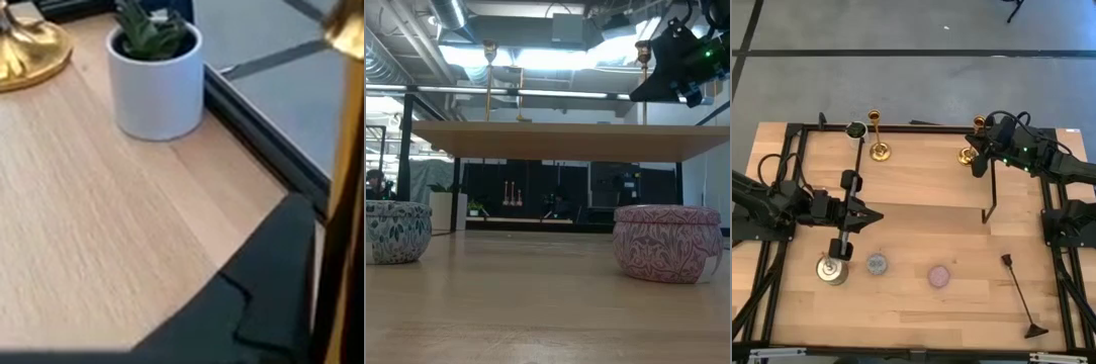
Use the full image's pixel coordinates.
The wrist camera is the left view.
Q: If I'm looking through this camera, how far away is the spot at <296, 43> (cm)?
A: Approximately 226.3 cm.
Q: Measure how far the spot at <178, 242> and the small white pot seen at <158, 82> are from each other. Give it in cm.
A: Approximately 25.5 cm.
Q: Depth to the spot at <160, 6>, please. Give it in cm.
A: Approximately 63.8 cm.
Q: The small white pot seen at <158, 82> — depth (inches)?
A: Approximately 18.7 in.
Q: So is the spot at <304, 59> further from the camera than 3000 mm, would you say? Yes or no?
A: No.
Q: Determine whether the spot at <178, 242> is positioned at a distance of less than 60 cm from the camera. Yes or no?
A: Yes.
